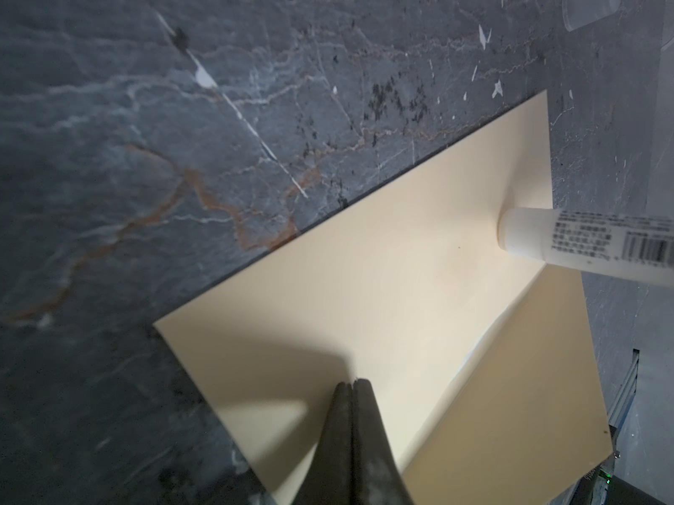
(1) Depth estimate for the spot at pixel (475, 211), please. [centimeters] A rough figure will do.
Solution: 13 cm
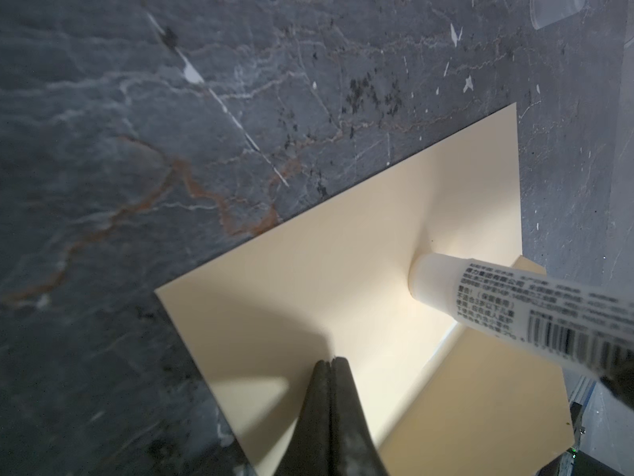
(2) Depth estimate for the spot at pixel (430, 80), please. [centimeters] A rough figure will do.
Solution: 12 cm
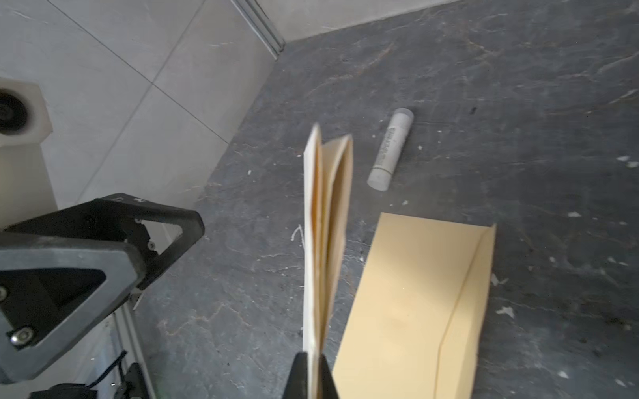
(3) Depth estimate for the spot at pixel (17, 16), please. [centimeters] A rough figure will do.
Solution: 45 cm
